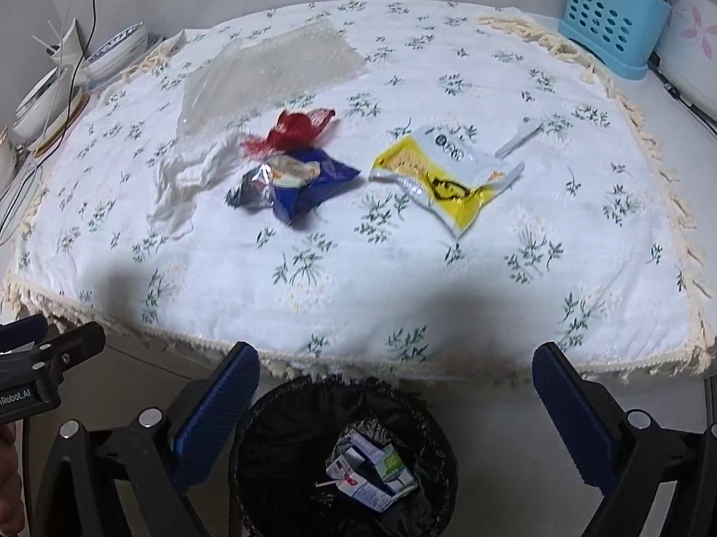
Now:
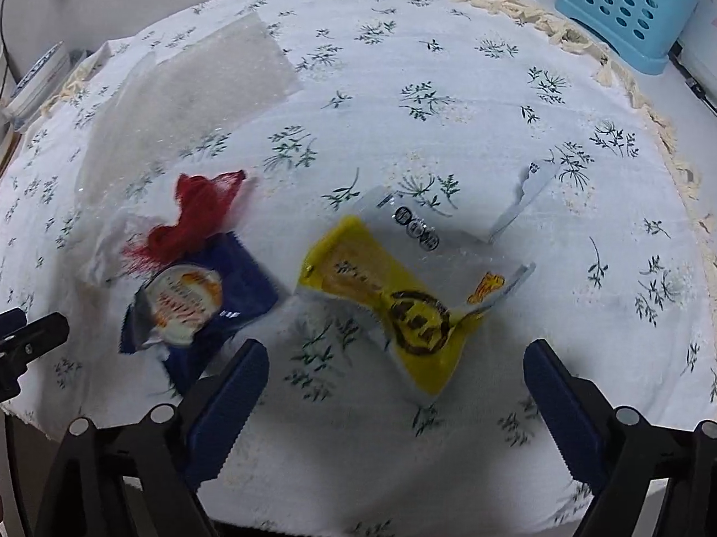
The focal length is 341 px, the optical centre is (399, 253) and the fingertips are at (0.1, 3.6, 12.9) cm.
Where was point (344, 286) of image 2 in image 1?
[402, 171]
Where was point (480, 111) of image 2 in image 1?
[492, 92]
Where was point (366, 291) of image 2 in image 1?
[417, 172]
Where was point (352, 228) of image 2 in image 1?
[409, 143]
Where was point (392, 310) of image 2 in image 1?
[433, 183]
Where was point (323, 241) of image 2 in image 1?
[389, 149]
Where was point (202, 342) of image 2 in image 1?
[301, 201]
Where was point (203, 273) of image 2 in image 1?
[301, 163]
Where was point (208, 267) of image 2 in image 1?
[305, 161]
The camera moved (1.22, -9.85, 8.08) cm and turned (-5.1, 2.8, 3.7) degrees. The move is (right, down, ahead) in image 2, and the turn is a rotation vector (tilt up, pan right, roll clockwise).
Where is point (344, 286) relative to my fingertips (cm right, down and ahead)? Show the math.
In image 1: (402, 171)
Lens distortion: small
Without the rotation = (402, 171) rotated by (5.1, -2.8, -3.7) degrees = (379, 139)
Disparity in y = 139 - 286 = -147 px
Pixels from centre = 139 - 253 = -114 px
Depth = (focal length * move down - pixels from centre * move ahead) / disparity = (341 * (-9.85) - (-114) * 8.08) / (-147) = (-3358.85 - (-921.12)) / (-147) = -2437.73 / (-147) = 16.6 cm
Right of the camera = (x - centre x) * depth / focal length = (344 - 399) * 16.6 / 341 = -2.7 cm
Down from the camera = (y - centre y) * depth / focal length = (286 - 253) * 16.6 / 341 = 1.6 cm
From the fingertips = (right, down, depth) - fingertips = (-2.7, 1.6, 16.6) - (0.1, 3.6, 12.9) = (-2.8, -2.0, 3.7) cm
Would the fingertips close on that exact spot? no
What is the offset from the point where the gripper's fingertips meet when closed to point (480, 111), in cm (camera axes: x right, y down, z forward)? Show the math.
In image 1: (492, 92)
Lens distortion: too large to triangulate
Depth by eye ~ 22.2 cm
Right of the camera ~ 5.8 cm
Down from the camera ~ -10.1 cm
From the fingertips = (right, down, depth) - fingertips = (5.8, -10.1, 22.2) - (0.1, 3.6, 12.9) = (5.7, -13.7, 9.3) cm
Would the fingertips close on that exact spot? no
